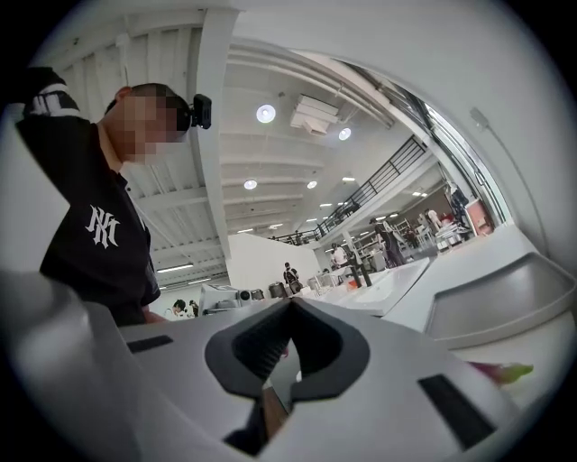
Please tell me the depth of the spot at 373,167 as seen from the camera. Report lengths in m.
4.63 metres
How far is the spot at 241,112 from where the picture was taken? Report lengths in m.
2.79 metres
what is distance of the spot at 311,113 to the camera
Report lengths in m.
3.46 metres
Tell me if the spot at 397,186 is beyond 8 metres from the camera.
No
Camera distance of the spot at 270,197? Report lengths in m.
6.07 metres
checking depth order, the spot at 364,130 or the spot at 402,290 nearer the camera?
The spot at 402,290
